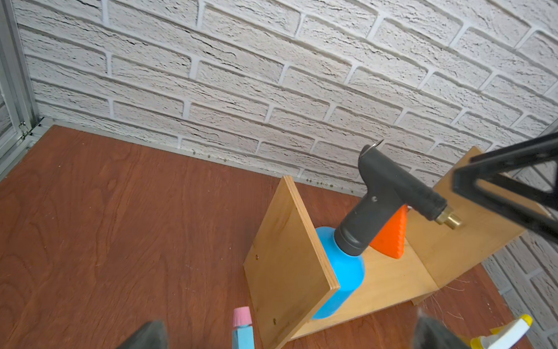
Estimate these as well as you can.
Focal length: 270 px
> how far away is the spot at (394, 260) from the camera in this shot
The spot at (394, 260) sits about 51.3 centimeters away.
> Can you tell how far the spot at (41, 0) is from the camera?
I'd say 45.2 centimeters.
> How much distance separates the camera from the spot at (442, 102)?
Looks like 59.9 centimeters.
